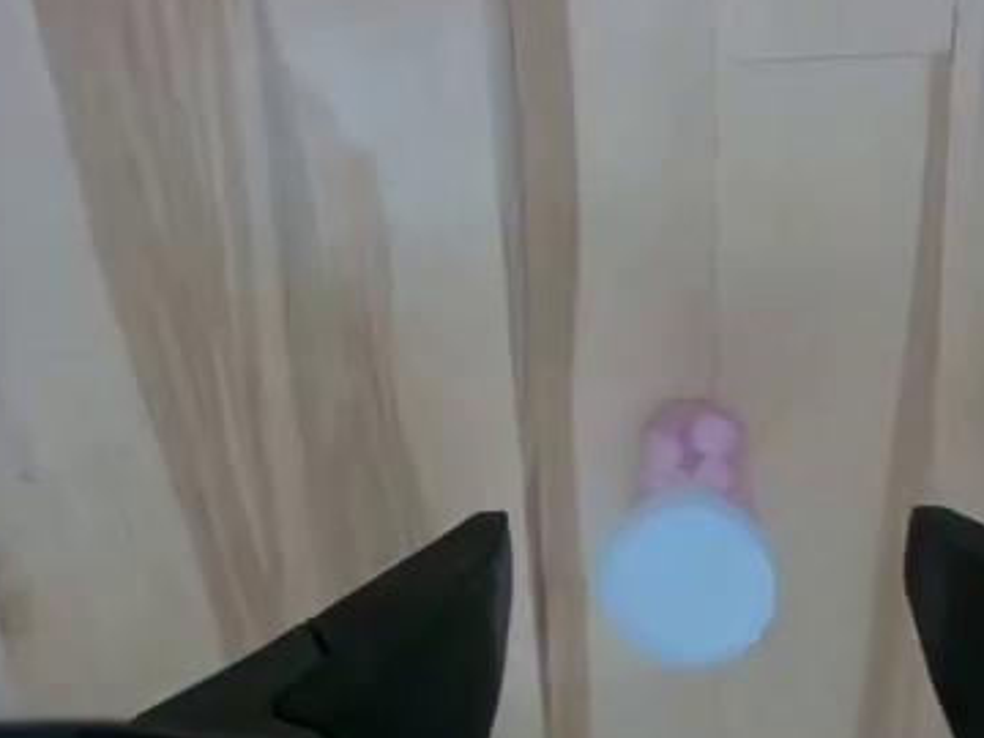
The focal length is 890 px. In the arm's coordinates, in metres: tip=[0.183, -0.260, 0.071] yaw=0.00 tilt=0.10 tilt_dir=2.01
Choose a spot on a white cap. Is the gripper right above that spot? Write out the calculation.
White cap: pixel (684, 567)
Going straight down, the gripper lands at: (704, 499)
Gap right in the image: about -0.003 m
Gap up in the image: about -0.011 m
Image right, in the arm's axes = (cos(yaw), sin(yaw)) = (cos(0.00), sin(0.00)) = (1.000, 0.000)
Image up, in the arm's axes = (-sin(yaw), cos(yaw)) = (0.000, 1.000)
Move = gap right * image right + gap up * image up = -0.003 * (1.000, 0.000) + (-0.011) * (0.000, 1.000) = (-0.003, -0.011) m
Target = tip + move = (0.183, -0.260) + (-0.003, -0.011) = (0.180, -0.271) m
Distance to move = sqrt((-0.003)^2 + (-0.011)^2) = 0.011 m
Lined up (within 0.02 m)? 0.011 < 0.02, so yes
